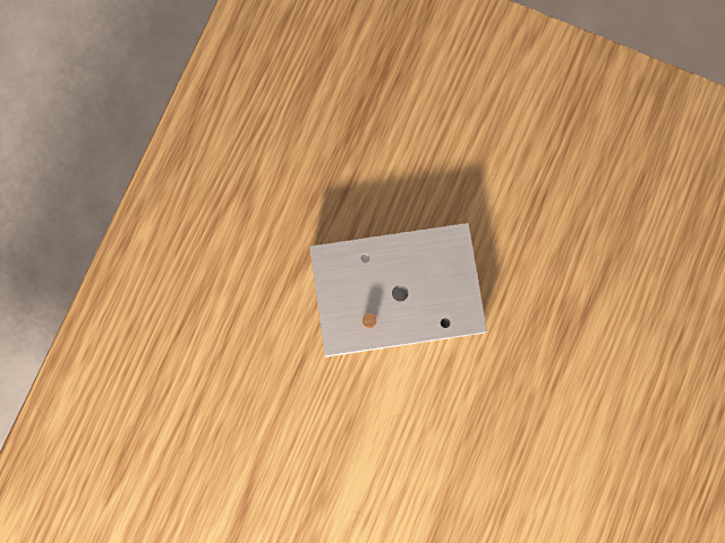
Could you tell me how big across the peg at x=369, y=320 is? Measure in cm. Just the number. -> 1.0
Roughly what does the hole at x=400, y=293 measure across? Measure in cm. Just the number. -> 1.2
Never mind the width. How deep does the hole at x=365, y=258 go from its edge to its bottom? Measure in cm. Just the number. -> 0.3
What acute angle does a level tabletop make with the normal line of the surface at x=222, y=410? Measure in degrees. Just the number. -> 90
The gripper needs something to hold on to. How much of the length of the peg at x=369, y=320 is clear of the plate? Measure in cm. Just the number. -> 1.3
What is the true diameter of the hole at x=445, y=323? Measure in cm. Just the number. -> 0.8
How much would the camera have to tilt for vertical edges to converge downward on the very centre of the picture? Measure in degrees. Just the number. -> 7
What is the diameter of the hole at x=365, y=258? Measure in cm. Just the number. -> 0.7
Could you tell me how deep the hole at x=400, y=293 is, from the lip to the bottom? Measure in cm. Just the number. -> 1.9
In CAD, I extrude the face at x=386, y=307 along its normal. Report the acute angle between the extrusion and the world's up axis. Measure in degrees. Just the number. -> 0
